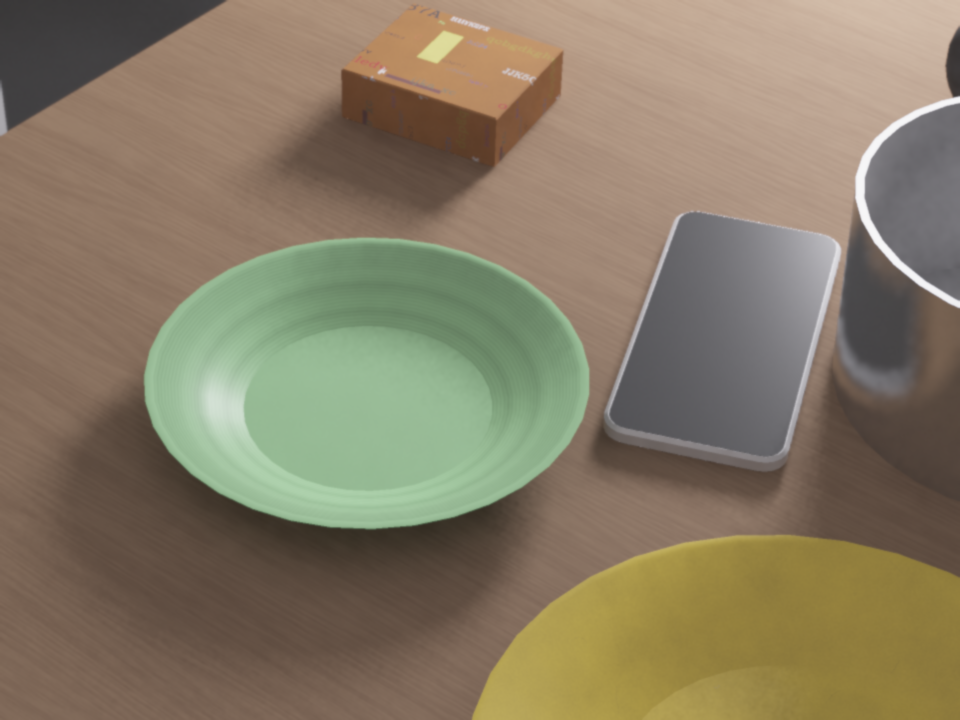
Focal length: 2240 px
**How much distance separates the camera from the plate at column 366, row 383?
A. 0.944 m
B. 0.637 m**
A

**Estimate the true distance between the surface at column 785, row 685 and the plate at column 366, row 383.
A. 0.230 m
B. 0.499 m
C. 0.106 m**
A

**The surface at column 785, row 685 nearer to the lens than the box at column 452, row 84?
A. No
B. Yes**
B

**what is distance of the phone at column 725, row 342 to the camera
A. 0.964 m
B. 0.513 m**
A

